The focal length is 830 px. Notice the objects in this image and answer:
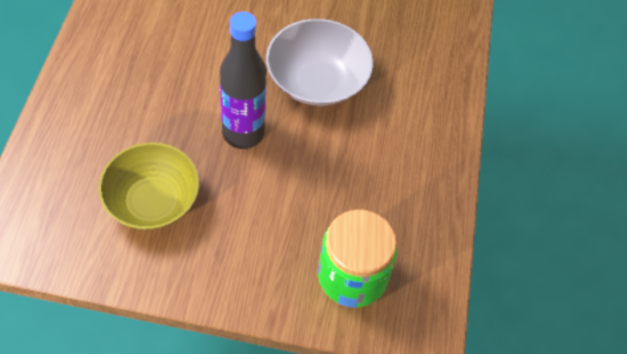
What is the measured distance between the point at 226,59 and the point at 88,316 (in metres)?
0.899

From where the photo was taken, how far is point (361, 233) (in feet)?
3.231

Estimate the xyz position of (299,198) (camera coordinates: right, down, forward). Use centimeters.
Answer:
(-1.9, 2.9, 111.9)

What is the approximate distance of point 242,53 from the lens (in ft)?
3.273

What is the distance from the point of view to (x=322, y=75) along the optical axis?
1.224 m

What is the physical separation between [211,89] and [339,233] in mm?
341

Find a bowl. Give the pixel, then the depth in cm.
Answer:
[149,185], 110.9 cm

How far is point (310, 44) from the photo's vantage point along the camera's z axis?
123.6 centimetres

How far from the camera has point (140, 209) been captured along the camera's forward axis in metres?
1.090

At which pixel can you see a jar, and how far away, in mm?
[358, 258], 968 mm

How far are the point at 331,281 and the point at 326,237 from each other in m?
0.054

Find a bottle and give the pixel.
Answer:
[243, 85]

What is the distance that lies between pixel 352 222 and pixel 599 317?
3.349ft

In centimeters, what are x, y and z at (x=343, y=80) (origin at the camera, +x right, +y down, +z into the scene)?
(4.4, -14.1, 122.0)

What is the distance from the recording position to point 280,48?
1212mm

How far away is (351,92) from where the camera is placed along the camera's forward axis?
118.5 centimetres

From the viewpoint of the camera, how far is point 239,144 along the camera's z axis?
1.143 metres
